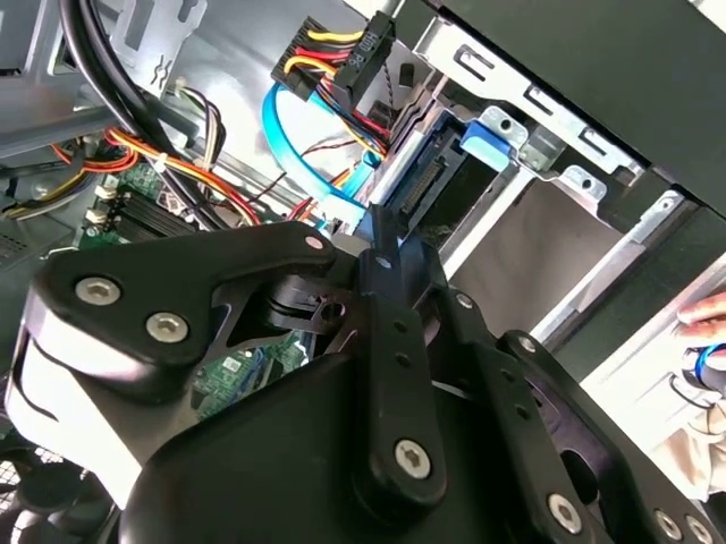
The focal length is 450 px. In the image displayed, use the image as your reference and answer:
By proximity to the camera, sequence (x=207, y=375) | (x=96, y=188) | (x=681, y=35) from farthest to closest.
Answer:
(x=207, y=375), (x=96, y=188), (x=681, y=35)

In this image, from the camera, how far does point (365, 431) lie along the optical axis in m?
0.067

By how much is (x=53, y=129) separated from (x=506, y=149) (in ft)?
0.720

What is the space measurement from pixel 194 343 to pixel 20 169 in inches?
13.29

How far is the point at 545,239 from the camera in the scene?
240mm

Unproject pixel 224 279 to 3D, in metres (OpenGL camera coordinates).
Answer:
(-0.026, -0.002, -0.085)

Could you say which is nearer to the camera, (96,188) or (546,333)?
(546,333)

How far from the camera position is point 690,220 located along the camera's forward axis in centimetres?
14.3

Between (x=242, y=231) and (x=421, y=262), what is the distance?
0.195 feet

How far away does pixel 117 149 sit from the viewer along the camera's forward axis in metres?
0.285

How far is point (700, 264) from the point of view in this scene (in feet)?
0.486

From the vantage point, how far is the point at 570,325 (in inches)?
6.49

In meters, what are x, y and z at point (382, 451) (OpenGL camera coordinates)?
(0.003, -0.026, -0.063)

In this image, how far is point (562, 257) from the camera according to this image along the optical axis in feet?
0.697

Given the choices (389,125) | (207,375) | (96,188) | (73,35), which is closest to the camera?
(73,35)

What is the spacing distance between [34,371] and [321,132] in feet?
0.851

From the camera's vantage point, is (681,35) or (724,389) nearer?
(681,35)

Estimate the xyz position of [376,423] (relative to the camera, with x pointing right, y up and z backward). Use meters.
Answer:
(0.002, -0.023, -0.067)

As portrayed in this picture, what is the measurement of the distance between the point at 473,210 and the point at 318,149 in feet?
0.560

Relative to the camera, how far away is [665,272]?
0.150m

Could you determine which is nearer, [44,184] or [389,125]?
[389,125]

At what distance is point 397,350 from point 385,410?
17 mm

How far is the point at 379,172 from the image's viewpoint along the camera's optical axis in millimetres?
197
